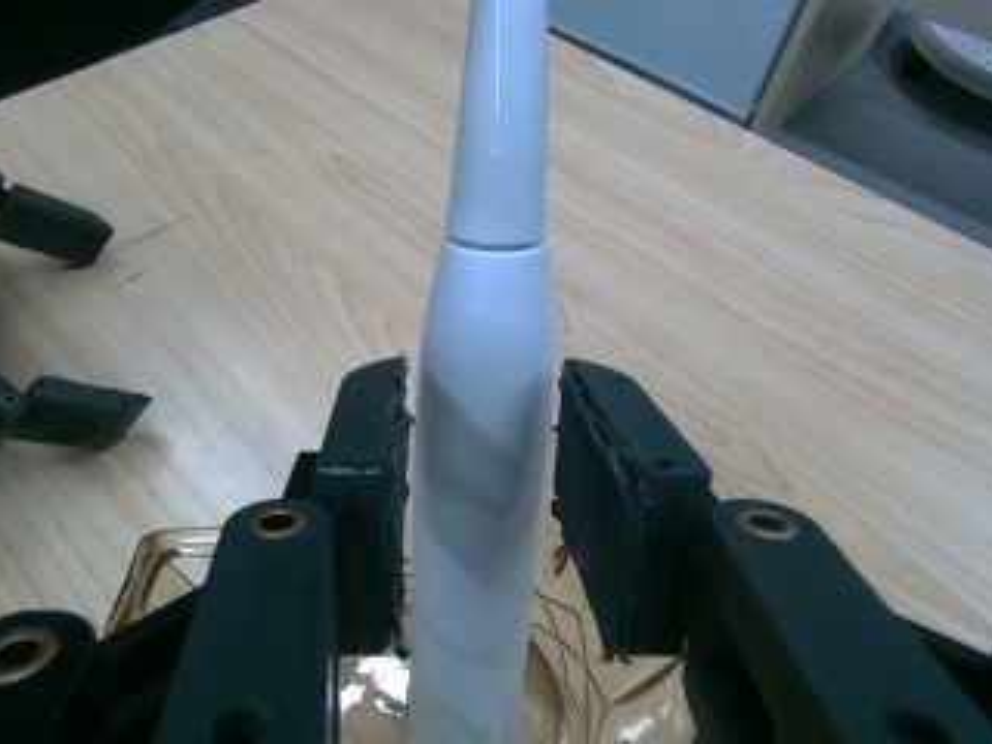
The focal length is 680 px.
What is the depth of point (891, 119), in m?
1.352
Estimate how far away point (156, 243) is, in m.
0.295
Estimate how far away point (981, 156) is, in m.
1.288
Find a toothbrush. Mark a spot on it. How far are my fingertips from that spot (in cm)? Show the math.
Where the fingertips would meet: at (479, 423), depth ≈ 11.2 cm
Toothbrush: at (488, 323), depth ≈ 8.8 cm
Ahead = object depth - fingertip depth = 8.8 - 11.2 = -2.4 cm
Right of the fingertips ≈ -0.1 cm
Down from the fingertips ≈ -1.5 cm
Straight-line distance = sqrt(ahead^2 + right^2 + down^2) = sqrt((-2.4)^2 + (-0.1)^2 + (-1.5)^2) = 2.8 cm
